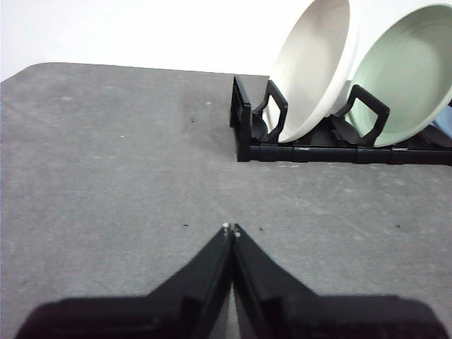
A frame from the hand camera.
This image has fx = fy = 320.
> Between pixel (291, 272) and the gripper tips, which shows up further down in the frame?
Pixel (291, 272).
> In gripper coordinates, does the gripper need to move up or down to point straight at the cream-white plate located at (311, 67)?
up
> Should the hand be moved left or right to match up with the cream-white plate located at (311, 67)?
right
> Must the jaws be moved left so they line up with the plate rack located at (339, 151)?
No.
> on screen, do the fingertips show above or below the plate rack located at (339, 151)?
Below.
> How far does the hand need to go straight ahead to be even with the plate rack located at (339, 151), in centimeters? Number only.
29.8
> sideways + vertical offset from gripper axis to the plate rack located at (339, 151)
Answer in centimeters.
right by 14.5 / down by 5.6
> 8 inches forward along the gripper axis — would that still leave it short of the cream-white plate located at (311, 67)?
Yes.
